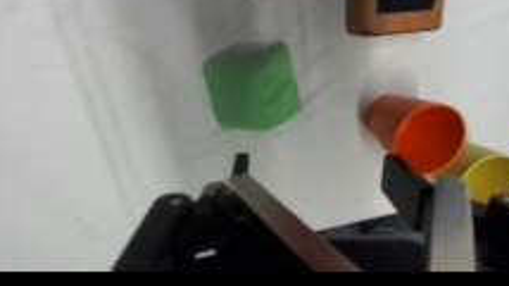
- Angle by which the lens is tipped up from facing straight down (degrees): 24
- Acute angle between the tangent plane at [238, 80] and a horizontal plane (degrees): 40
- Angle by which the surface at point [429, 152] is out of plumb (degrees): 17
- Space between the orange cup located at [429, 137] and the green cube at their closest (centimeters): 8.8
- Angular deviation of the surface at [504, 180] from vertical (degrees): 20
